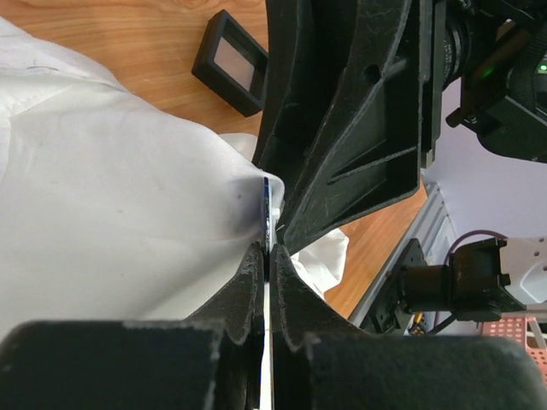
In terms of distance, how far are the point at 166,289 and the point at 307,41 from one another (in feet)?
0.456

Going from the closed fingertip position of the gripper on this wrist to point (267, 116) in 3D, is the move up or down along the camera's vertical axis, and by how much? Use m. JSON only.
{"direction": "up", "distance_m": 0.062}

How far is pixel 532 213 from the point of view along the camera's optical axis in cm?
68.4

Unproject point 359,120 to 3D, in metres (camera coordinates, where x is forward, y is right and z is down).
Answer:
(0.149, 0.034, -0.034)

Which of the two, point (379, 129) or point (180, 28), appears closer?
point (379, 129)

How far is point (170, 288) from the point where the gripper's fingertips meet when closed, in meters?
0.068

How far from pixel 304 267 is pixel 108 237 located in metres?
0.129

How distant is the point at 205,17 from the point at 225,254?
0.839 ft

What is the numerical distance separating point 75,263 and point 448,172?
714 millimetres

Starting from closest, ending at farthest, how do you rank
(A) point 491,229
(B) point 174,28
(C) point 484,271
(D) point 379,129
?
(D) point 379,129 → (B) point 174,28 → (C) point 484,271 → (A) point 491,229

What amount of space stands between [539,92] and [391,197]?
10.8cm

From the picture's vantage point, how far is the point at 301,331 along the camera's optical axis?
7.0 cm

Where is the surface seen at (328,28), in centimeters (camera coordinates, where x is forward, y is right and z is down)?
(16.8, 2.5, -8.0)

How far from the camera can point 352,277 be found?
1.448 ft

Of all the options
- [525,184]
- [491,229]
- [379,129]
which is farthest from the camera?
[491,229]

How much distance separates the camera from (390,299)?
48.8 cm

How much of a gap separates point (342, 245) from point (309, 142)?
0.124 metres

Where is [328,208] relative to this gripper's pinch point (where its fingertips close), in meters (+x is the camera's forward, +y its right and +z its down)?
(0.016, 0.027, -0.017)

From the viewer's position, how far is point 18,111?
0.189 m

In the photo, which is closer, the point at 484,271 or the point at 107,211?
the point at 107,211

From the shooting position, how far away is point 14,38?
0.610ft

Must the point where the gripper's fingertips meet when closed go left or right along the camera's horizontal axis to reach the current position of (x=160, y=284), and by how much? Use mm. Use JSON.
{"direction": "left", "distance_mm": 56}

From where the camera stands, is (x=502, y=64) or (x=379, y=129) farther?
(x=502, y=64)

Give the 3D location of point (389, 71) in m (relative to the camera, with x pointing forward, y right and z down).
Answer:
(0.151, 0.047, -0.055)

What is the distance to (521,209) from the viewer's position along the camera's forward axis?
2.269ft

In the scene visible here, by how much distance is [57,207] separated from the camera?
0.190 metres

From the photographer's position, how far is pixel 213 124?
0.320 m
